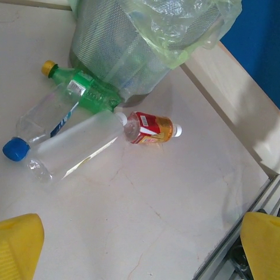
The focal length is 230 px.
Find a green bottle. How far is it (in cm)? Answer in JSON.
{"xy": [88, 93], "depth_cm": 44.5}
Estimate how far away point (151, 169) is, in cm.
47.5
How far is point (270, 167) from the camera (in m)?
0.746
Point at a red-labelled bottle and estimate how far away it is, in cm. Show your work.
Location: (149, 128)
Endpoints: (152, 115), (152, 142)
Size in the image = 142 − 115 = 27 px
Actual size ≈ 5.5 cm
Depth = focal length × actual size / size in the image = 230 × 5.5 / 27 = 46.9 cm
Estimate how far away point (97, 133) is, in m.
0.391
